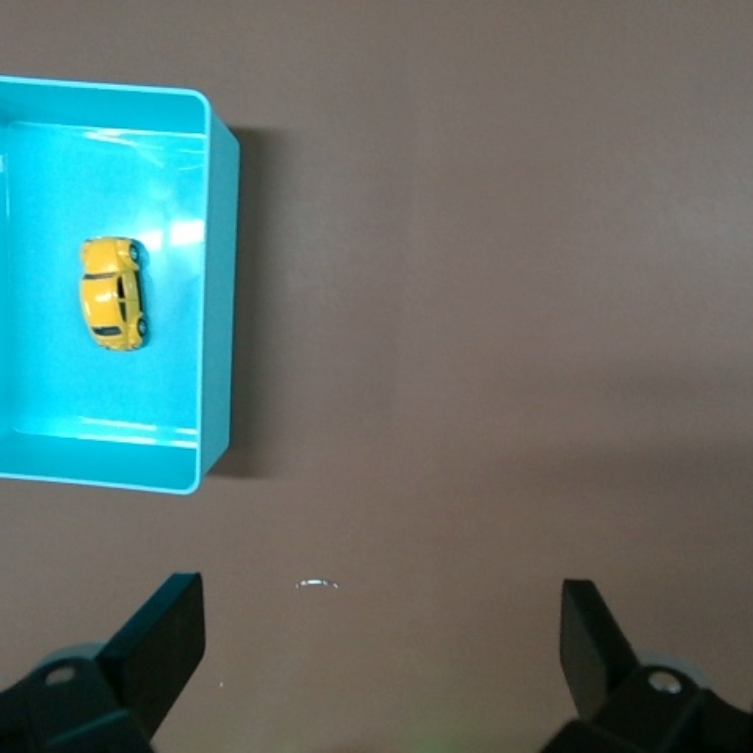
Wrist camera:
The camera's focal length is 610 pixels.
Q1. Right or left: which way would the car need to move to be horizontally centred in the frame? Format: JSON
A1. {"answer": "right"}

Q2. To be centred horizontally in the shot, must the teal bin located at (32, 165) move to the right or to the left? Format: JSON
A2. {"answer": "right"}

